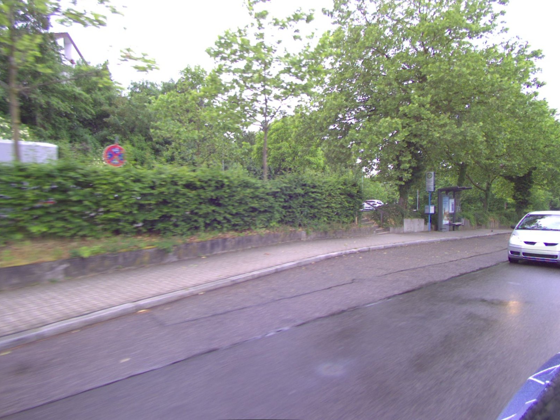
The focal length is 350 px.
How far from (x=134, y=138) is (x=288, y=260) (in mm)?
30420

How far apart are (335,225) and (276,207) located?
11.8 ft

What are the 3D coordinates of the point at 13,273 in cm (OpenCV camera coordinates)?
(-426, 98, 535)

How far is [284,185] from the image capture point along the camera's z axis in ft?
40.4

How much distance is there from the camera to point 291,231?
486 inches

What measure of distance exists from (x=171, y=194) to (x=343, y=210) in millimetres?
8830

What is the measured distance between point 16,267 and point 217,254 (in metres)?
4.40

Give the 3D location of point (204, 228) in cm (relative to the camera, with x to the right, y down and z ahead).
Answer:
(-217, 52, 991)

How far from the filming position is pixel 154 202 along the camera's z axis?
8.99 metres

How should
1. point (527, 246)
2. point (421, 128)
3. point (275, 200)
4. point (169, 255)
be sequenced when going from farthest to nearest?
point (421, 128) → point (275, 200) → point (527, 246) → point (169, 255)

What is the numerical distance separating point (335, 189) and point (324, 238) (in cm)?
260

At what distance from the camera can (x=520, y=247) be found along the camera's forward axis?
10.3 metres

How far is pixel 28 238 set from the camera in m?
6.62

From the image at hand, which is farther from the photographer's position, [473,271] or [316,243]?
[316,243]

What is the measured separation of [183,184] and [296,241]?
4541mm

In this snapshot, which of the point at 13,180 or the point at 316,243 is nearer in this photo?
the point at 13,180

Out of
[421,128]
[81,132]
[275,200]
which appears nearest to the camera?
[275,200]

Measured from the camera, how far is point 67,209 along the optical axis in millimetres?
6976

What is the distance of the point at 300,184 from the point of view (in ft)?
43.3

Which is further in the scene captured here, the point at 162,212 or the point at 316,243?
the point at 316,243

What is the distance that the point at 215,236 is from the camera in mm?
9416

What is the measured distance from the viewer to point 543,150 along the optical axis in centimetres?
2678

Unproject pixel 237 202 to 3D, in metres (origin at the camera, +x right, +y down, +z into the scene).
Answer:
(-1.29, -0.22, 10.39)
